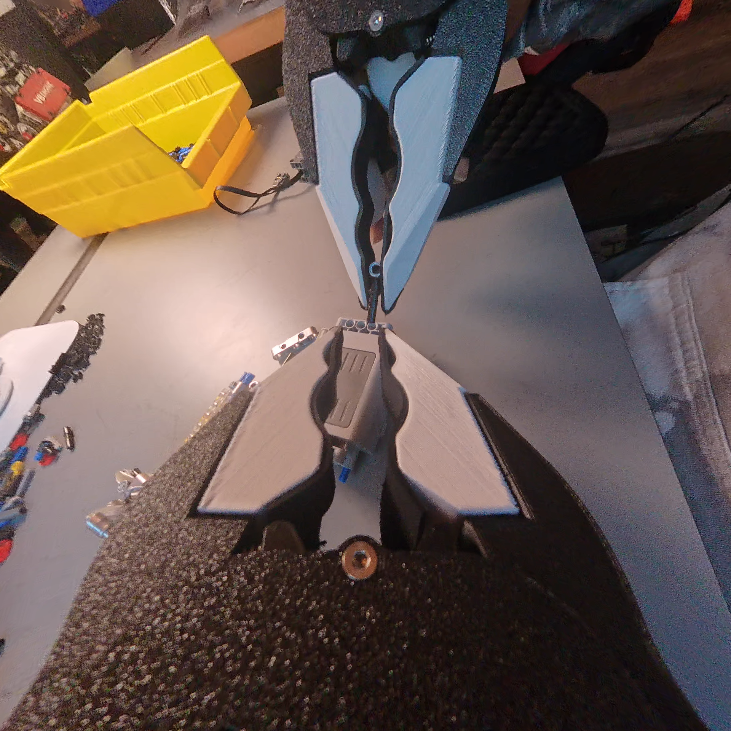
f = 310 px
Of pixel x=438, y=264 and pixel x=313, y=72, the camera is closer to pixel x=313, y=72.
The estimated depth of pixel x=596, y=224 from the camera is 0.319 m.
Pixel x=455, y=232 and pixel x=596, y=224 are 0.186 m apart.
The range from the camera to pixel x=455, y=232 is 0.248 m.
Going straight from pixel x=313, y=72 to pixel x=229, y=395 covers 0.167 m.
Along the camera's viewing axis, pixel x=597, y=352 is 0.172 m out.
